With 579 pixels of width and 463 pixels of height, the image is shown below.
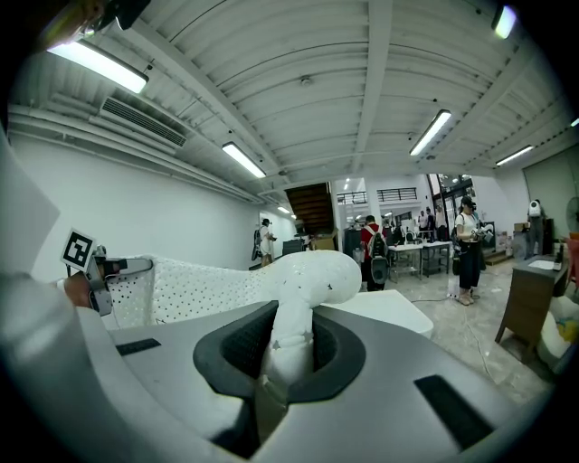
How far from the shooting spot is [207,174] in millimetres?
2180

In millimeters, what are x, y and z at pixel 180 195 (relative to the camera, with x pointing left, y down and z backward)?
(1986, -657, -2088)

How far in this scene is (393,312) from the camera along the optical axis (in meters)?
0.807

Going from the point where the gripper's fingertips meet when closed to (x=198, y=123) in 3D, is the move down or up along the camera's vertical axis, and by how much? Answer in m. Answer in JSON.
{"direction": "up", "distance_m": 1.481}

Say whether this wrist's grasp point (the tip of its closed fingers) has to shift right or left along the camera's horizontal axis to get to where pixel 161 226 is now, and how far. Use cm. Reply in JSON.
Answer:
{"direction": "left", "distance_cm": 204.7}

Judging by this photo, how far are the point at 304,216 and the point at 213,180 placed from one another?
3.027 m

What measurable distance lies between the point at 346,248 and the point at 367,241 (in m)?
1.074

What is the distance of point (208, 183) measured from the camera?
2.492m

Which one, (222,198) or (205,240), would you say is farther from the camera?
(222,198)

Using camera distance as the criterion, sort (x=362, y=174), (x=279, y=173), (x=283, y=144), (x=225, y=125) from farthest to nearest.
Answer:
(x=362, y=174)
(x=279, y=173)
(x=283, y=144)
(x=225, y=125)

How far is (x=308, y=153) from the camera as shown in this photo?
2.456m

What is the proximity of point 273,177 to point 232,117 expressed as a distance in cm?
209.4

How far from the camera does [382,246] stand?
6.521 ft

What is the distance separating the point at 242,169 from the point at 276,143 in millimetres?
1076

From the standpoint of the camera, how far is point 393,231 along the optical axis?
3173 millimetres

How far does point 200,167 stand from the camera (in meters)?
2.365

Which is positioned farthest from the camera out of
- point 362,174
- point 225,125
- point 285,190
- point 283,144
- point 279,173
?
point 285,190

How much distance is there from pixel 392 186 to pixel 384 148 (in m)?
3.597

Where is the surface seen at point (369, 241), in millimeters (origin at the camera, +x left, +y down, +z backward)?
(-1370, 176, -2134)

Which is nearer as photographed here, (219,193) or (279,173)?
(279,173)

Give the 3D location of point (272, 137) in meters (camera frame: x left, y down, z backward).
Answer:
(0.258, -1.499, -1.935)

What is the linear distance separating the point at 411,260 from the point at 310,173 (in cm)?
325.9

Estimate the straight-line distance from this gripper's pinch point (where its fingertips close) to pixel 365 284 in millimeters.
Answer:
2965

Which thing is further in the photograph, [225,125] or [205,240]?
[205,240]

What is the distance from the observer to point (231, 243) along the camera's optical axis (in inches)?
131.42

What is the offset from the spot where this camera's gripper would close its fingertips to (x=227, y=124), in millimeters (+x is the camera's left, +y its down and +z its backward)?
(822, -1504, -1375)

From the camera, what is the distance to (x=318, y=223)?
4677mm
